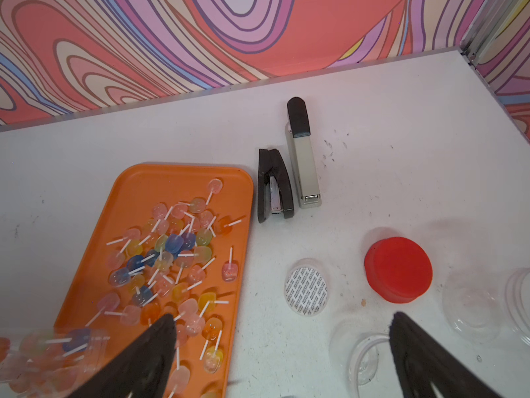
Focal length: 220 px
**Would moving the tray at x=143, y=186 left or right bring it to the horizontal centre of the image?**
right

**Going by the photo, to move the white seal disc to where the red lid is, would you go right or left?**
right

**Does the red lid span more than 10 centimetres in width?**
nope

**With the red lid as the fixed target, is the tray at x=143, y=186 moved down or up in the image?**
down

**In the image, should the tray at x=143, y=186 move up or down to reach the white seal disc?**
down

